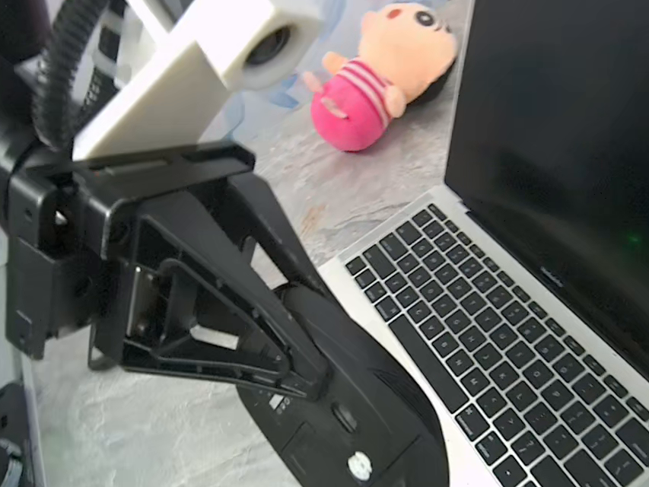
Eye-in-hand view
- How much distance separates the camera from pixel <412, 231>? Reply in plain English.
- It's roughly 46.5 centimeters from the lens.
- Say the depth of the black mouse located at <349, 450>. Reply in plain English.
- 17.4 centimeters from the camera.
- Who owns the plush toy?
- Can't tell from the photo
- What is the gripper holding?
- A black computer mouse
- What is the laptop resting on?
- The laptop is on a grey marbled surface.
